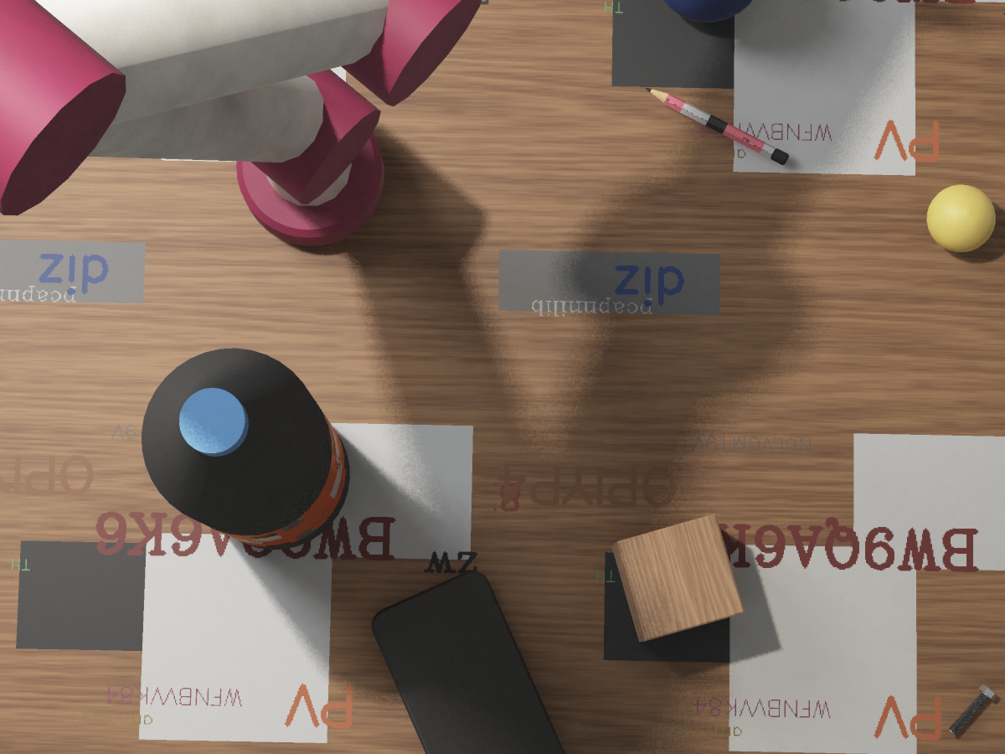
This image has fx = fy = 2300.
**Can you tell me which is farther away, the cube near column 677, row 578 or the bottle near column 245, row 449?**
the cube

**I'd like the distance from the camera to the pencil near column 721, row 126.**
That's 1.38 meters.

**how far the pencil near column 721, row 126 from the bottle near column 245, row 449**
Just about 0.43 meters.

**How far back from the lens is the spot at pixel column 3, row 605?**
Maybe 1.35 meters.

**Estimate how far from the lens the ball near column 961, row 218 is.**
About 1.34 meters.

**From where this photo was taken, how far away is the spot at pixel column 437, row 663?**
That's 1.34 meters.

